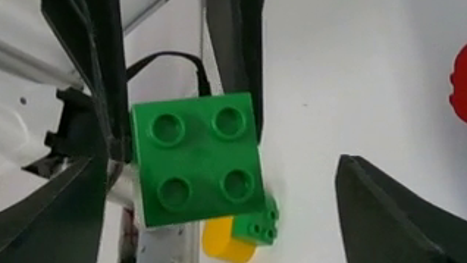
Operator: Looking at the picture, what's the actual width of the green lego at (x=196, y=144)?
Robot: 30 millimetres
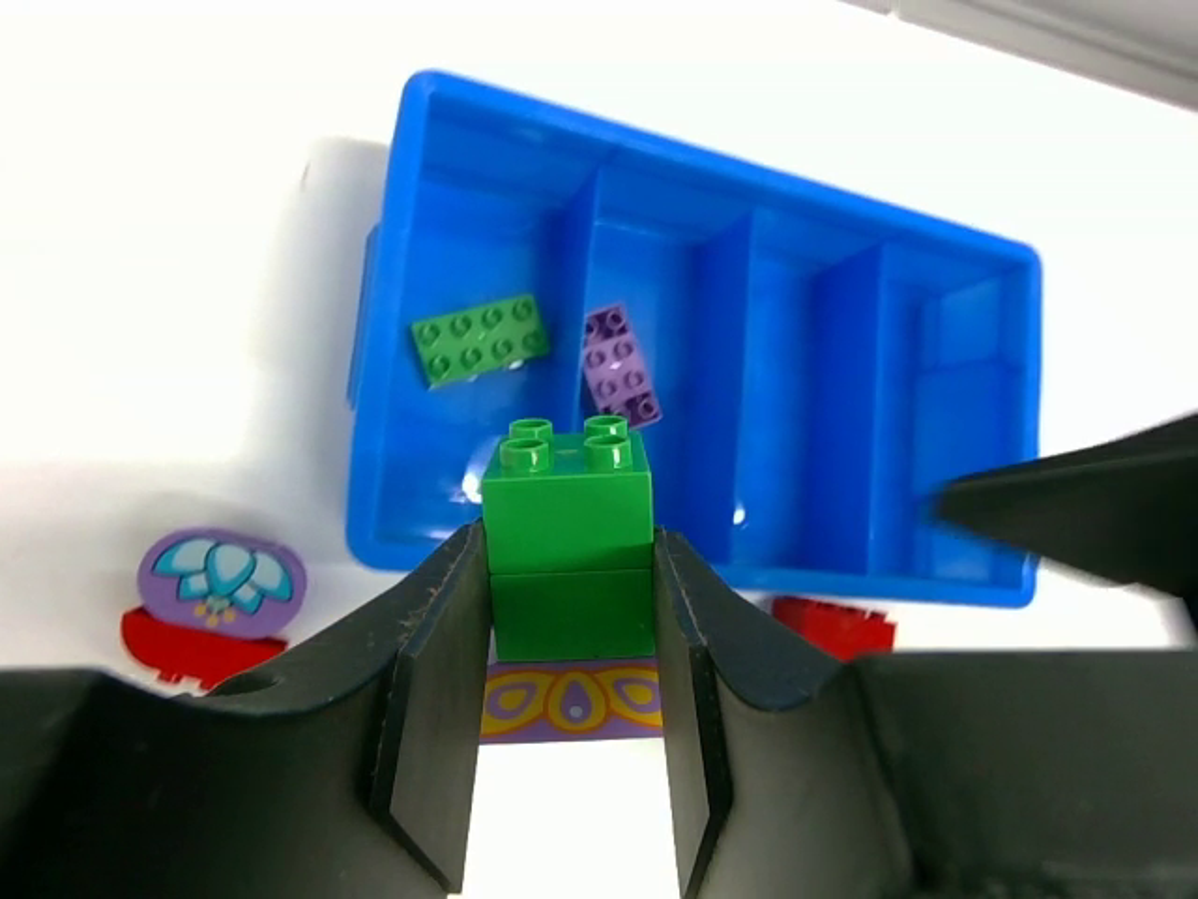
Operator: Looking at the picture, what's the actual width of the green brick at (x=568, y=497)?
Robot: 31 millimetres
